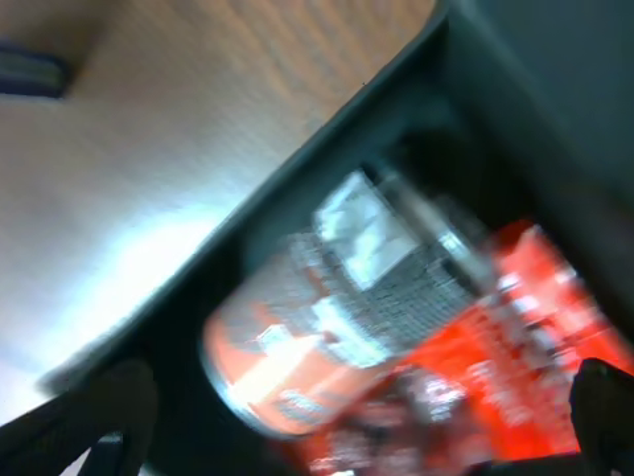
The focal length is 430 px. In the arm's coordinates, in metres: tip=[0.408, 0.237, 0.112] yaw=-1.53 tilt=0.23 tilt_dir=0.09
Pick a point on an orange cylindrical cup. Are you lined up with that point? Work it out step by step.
Orange cylindrical cup: pixel (325, 317)
Where the gripper would land: (362, 306)
Error right in the image ≈ -0.012 m
Error up in the image ≈ -0.005 m
Image right, in the arm's axes = (cos(yaw), sin(yaw)) = (cos(-1.53), sin(-1.53)) = (0.041, -0.999)
Image up, in the arm's axes = (-sin(yaw), cos(yaw)) = (0.999, 0.041)
Move = error right × image right + error up × image up = -0.012 × (0.041, -0.999) + (-0.005) × (0.999, 0.041) = (-0.005, 0.012) m
New position = tip + move = (0.408, 0.237) + (-0.005, 0.012) = (0.403, 0.249) m
Distance to move = √((-0.005)² + 0.012²) = 0.013 m
Lined up (within 0.02 m)? 0.013 < 0.02, so yes
